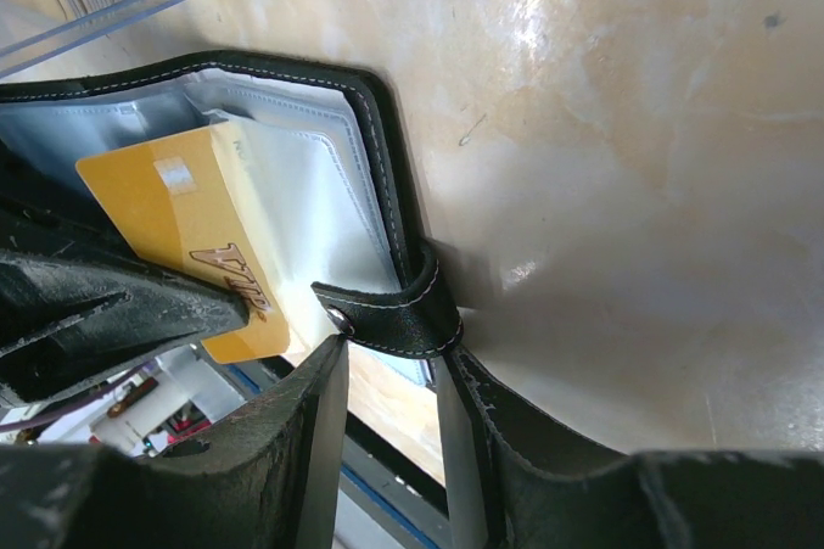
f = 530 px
Left of the end effector or right of it, where's the yellow card located at (x=157, y=183)? left
